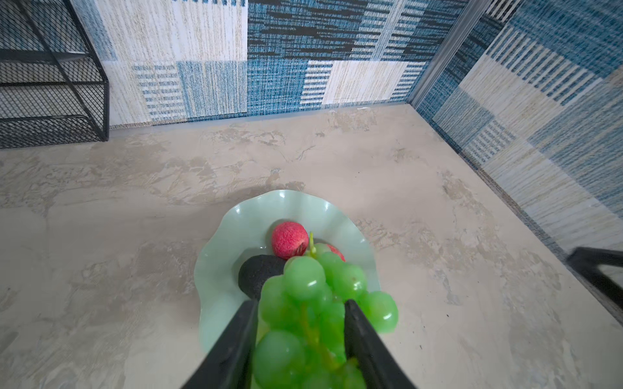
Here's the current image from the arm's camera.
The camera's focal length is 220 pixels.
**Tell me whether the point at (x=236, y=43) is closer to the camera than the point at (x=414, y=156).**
yes

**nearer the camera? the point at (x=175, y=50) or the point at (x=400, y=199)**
the point at (x=175, y=50)

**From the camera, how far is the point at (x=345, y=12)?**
~44.8cm

